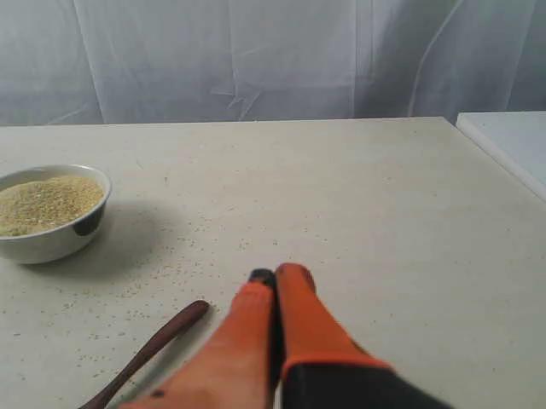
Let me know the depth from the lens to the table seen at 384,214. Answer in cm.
about 46.7 cm
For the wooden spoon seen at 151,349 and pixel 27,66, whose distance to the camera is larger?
pixel 27,66
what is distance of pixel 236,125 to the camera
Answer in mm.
about 662 mm
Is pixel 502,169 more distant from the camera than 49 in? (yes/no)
no
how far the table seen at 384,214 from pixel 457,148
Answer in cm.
about 21.6 cm
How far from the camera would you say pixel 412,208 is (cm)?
about 47.7 cm
